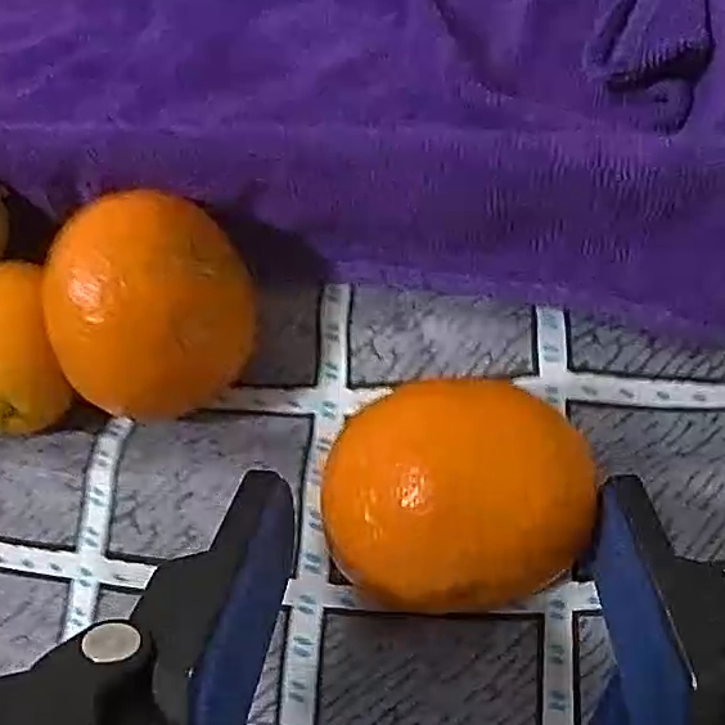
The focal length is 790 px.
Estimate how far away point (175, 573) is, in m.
0.08
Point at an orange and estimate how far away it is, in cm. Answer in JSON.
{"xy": [459, 494], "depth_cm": 9.6}
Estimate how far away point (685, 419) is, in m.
0.14
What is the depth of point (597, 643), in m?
0.12
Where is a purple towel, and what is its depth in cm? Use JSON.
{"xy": [451, 23], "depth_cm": 19.2}
